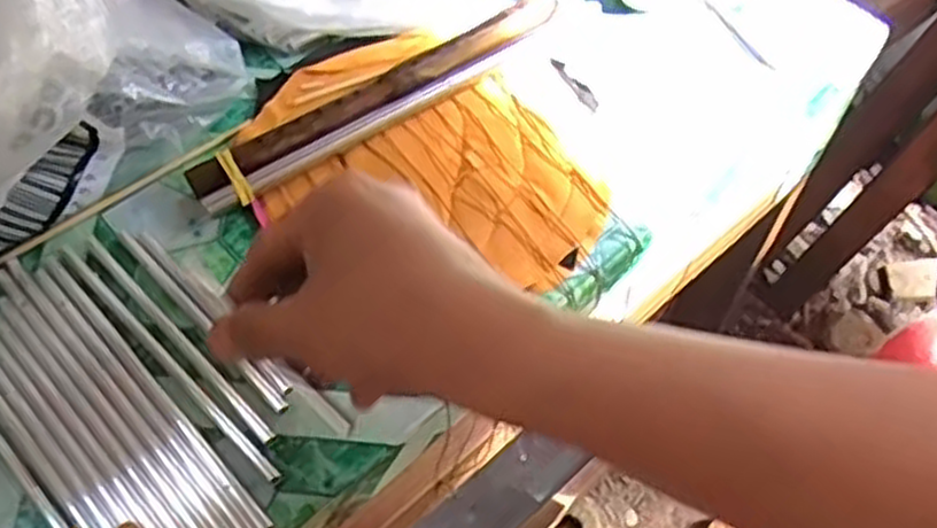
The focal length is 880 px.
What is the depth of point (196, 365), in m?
0.393
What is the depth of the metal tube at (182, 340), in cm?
40.2
